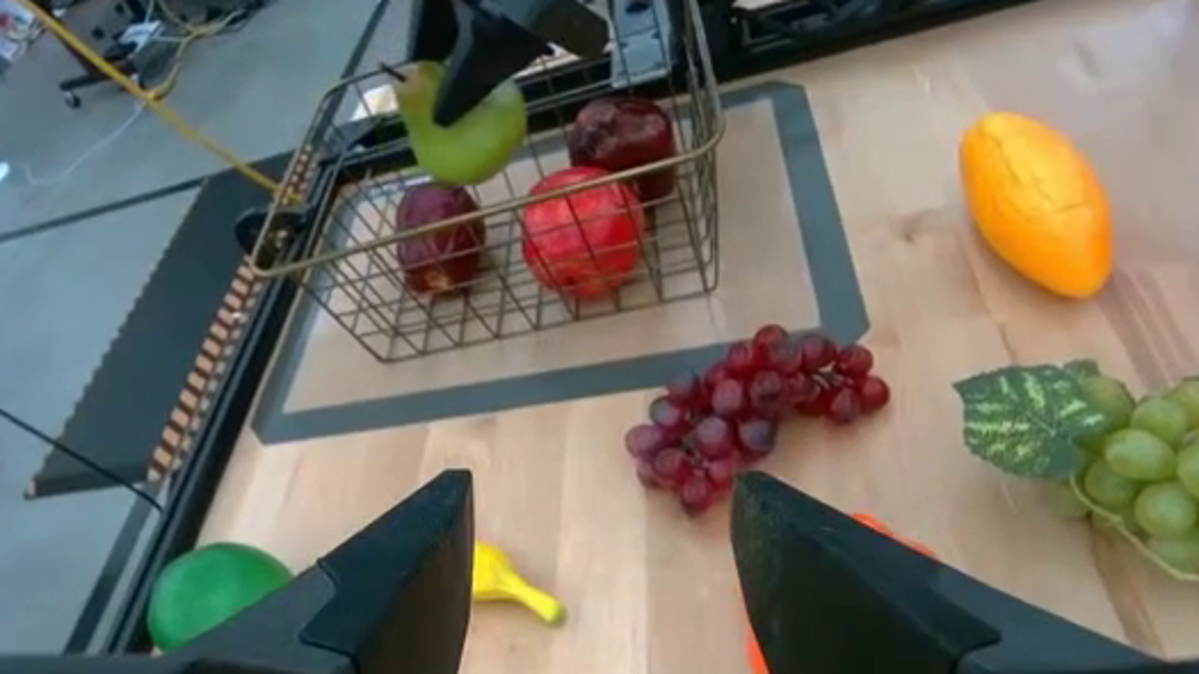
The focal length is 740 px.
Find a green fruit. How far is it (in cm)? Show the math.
Pixel: (464, 149)
Opposite edges: (401, 113), (521, 142)
Span in the image = √((521 - 401)² + (142 - 113)²) = 123 px
Actual span ≈ 7.5 cm
Distance from the camera = focal length · actual span / span in the image = 740 · 7.5 / 123 = 45.1 cm
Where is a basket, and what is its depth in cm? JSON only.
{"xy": [656, 58], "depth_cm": 61.6}
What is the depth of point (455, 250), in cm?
51.5
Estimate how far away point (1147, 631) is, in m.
0.28
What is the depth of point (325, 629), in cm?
6.3
